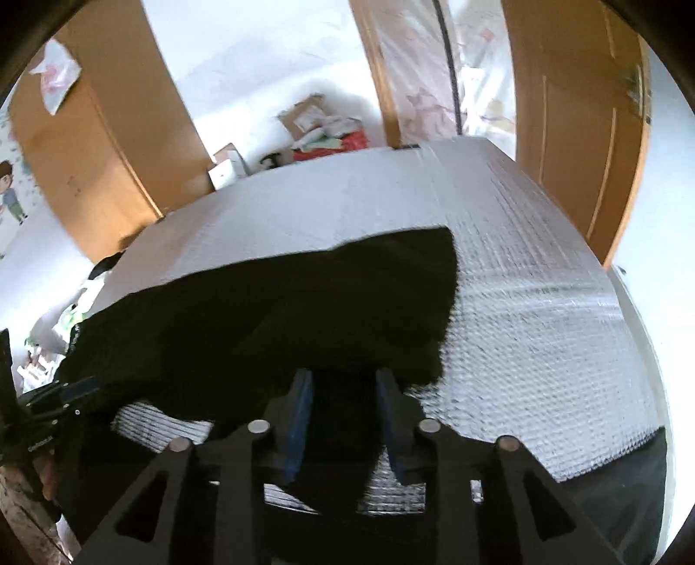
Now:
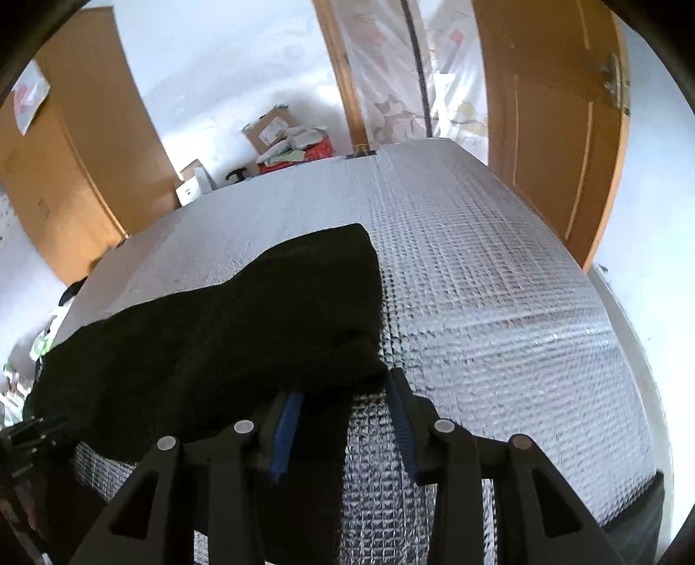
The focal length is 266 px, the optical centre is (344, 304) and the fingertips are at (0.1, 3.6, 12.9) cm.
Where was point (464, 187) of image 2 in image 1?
[503, 185]
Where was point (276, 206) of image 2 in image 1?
[329, 195]
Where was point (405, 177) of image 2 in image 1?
[450, 172]
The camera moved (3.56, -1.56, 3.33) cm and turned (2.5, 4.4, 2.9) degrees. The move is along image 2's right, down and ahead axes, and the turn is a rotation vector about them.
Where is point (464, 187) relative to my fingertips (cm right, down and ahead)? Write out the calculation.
In image 1: (503, 185)
Lens distortion: too large to triangulate
Estimated depth ≈ 24.7 cm
Right of the camera ≈ 12.9 cm
Down from the camera ≈ -12.7 cm
Offset = (right, down, depth) - fingertips = (12.9, -12.7, 24.7) - (0.1, 3.6, 12.9) = (12.8, -16.3, 11.8) cm
Between the fingers? no
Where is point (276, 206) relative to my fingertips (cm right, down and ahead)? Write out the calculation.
In image 1: (329, 195)
Lens distortion: too large to triangulate
Estimated depth ≈ 30.9 cm
Right of the camera ≈ -8.6 cm
Down from the camera ≈ -12.3 cm
Offset = (right, down, depth) - fingertips = (-8.6, -12.3, 30.9) - (0.1, 3.6, 12.9) = (-8.7, -15.9, 18.0) cm
Between the fingers? no
